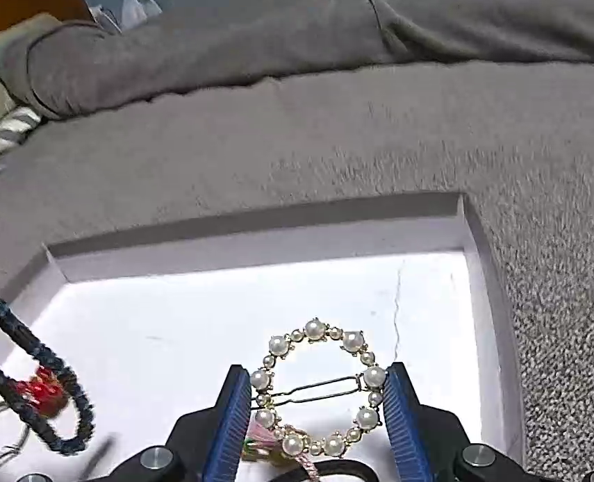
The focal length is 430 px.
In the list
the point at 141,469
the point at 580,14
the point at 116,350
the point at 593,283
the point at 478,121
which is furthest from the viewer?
the point at 580,14

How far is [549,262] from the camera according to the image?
0.614 ft

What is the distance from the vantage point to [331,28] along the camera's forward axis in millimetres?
605

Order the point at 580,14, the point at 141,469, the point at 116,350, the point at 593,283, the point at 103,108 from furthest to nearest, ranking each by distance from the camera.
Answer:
the point at 103,108 > the point at 580,14 > the point at 116,350 > the point at 593,283 > the point at 141,469

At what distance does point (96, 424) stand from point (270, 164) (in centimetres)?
25.8

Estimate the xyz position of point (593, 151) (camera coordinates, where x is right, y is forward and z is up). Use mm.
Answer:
(224, 264, 73)

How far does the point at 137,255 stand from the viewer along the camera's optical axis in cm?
26.4

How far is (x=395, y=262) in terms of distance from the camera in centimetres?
21.5

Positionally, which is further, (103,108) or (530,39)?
(103,108)

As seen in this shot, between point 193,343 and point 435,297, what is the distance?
12.0cm

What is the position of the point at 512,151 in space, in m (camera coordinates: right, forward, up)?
(0.161, 0.290, 0.071)

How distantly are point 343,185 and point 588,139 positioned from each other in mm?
205

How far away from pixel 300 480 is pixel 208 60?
733 millimetres

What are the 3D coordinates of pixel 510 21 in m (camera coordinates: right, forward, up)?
(0.288, 0.480, 0.309)

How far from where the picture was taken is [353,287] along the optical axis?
0.208m

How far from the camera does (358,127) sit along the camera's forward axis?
394mm

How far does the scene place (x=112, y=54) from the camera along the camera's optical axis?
943 mm

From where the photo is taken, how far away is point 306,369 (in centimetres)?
17.0

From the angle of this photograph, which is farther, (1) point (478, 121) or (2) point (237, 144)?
(2) point (237, 144)

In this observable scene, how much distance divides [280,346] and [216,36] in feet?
2.436

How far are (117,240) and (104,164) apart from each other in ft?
1.047

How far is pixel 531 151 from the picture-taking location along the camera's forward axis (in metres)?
0.283

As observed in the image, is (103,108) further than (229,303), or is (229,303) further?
(103,108)
